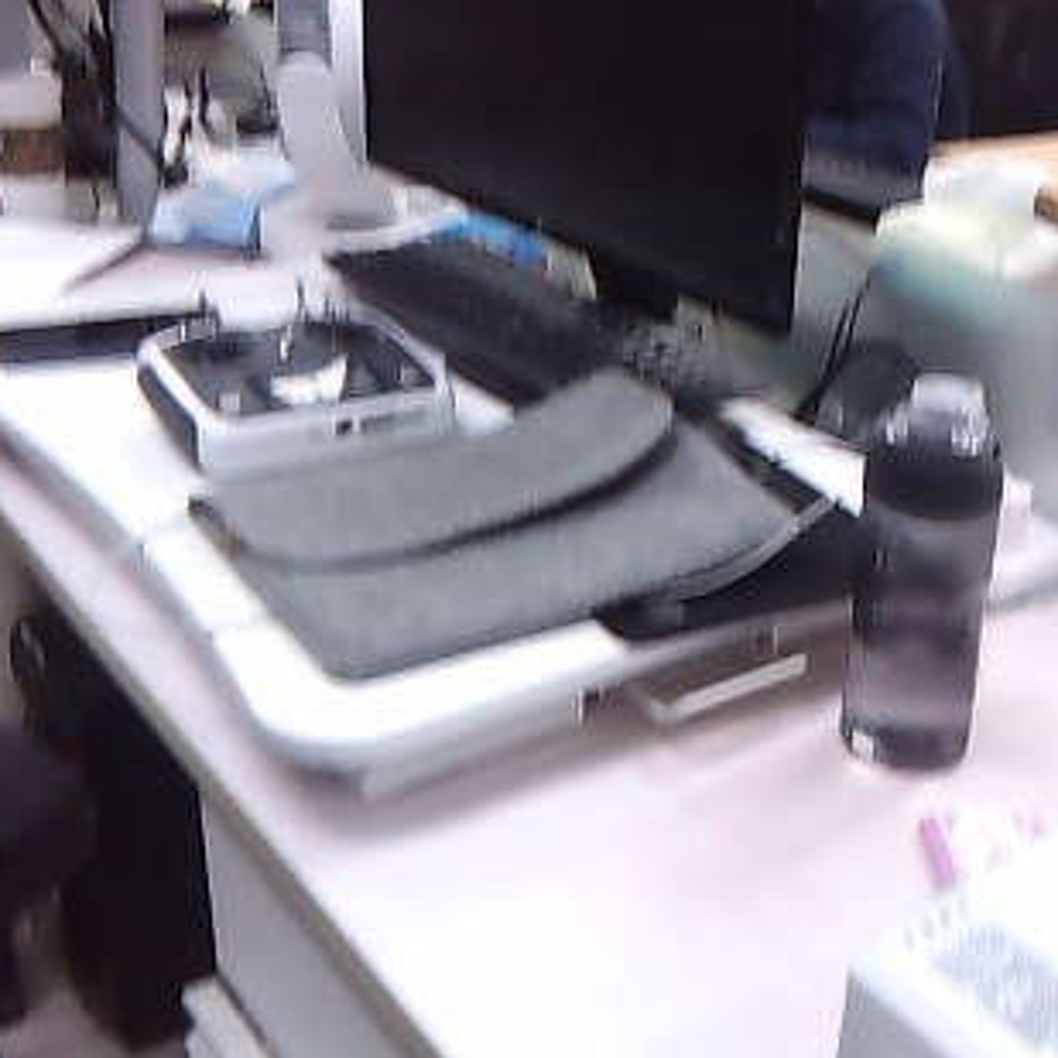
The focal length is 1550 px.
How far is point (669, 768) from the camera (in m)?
0.812
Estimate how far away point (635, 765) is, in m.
0.814
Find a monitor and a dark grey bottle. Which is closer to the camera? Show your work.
Monitor: at (600, 22), depth ≈ 106.2 cm
Dark grey bottle: at (922, 576), depth ≈ 77.4 cm
Depths: 77.4 < 106.2
Closer to the camera: dark grey bottle
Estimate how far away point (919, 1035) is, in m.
0.372
